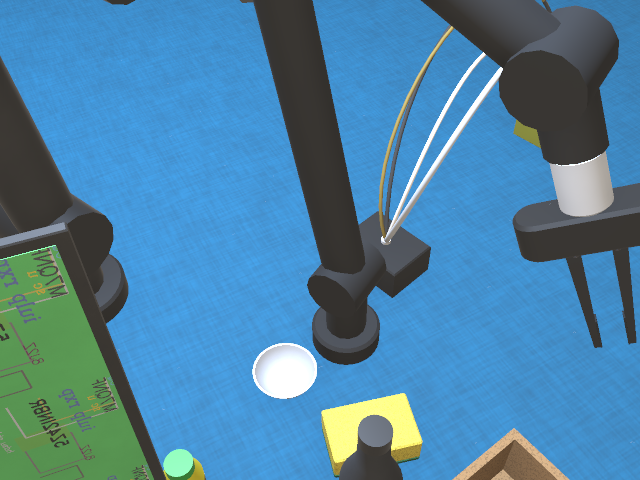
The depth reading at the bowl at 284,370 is 907 mm.
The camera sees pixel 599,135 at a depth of 546 mm.
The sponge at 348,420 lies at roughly 817 mm from the camera.
